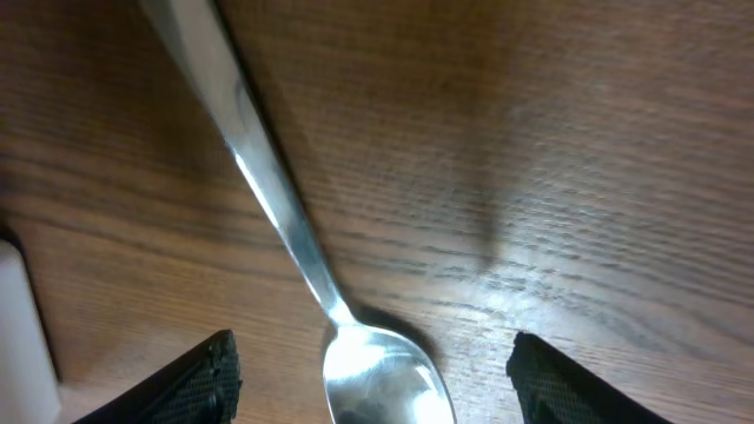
- If the spoon at 385,389 were pushed toward the left edge of the photo, would it get horizontally farther from the metal handle at 186,22? Answer in JSON.
- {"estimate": "no"}
- To tow the metal handle at 186,22 further from the centre of the photo, which side of it should the rope be tied to, left or right? Answer in JSON.
- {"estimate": "left"}
- Scanning this photo from top to bottom, which do you reach first, the spoon at 385,389 or the metal handle at 186,22? Answer in JSON.
- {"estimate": "the metal handle"}
